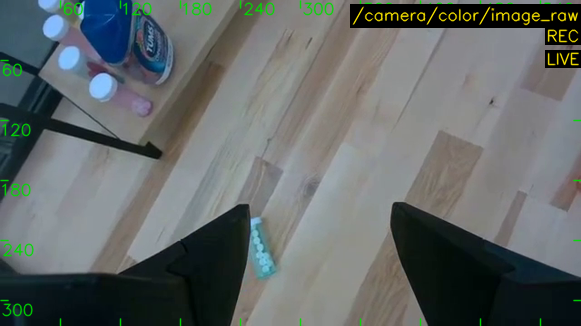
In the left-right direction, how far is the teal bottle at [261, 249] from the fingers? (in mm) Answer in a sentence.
The side-to-side move that centers the gripper on the teal bottle at [261, 249] is 46 mm left.

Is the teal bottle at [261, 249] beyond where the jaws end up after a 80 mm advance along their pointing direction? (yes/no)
Yes

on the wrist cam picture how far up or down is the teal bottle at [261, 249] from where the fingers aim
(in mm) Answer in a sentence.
In the wrist camera image, the vertical offset of the teal bottle at [261, 249] from the gripper's pointing line is 140 mm down.

